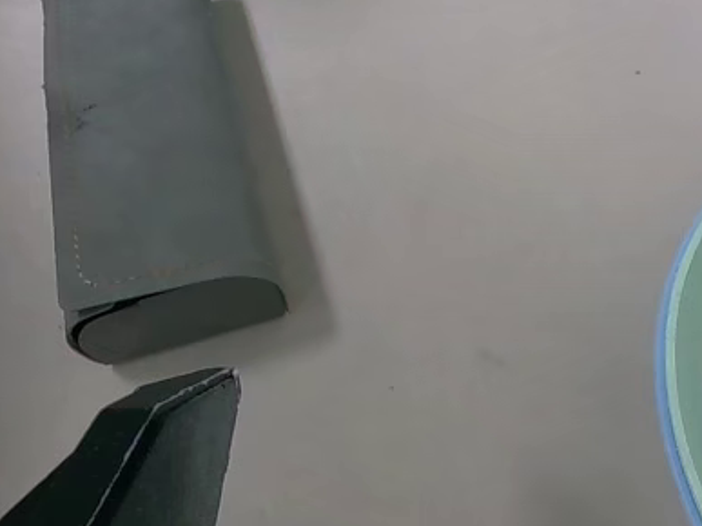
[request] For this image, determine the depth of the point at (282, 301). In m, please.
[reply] The point at (282, 301) appears at a camera distance of 0.170 m.
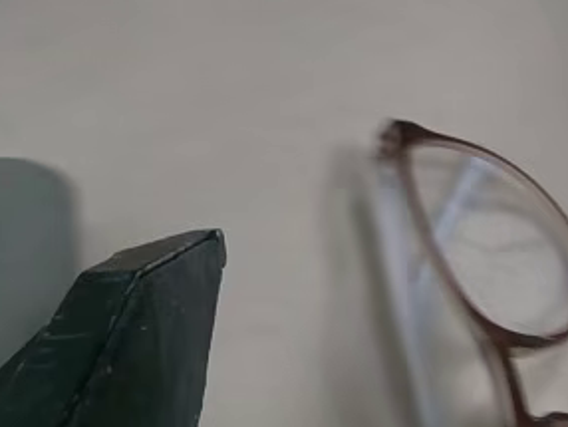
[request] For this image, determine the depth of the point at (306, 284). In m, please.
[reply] The point at (306, 284) appears at a camera distance of 0.179 m.
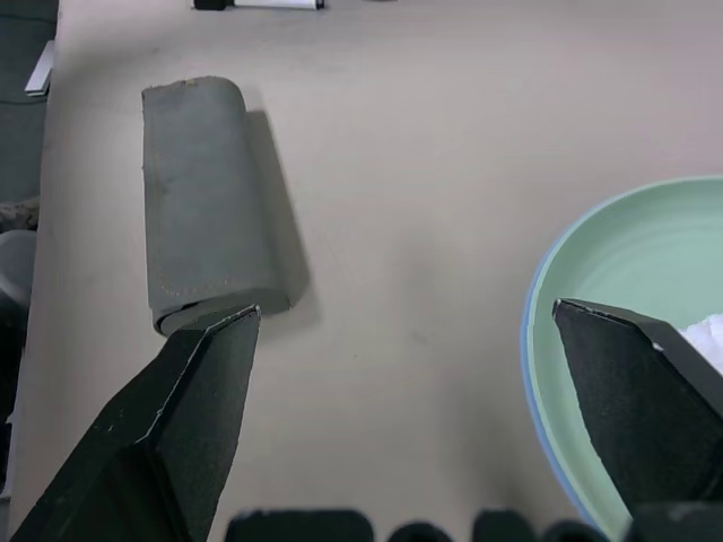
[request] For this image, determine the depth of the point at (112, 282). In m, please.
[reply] The point at (112, 282) appears at a camera distance of 0.182 m.
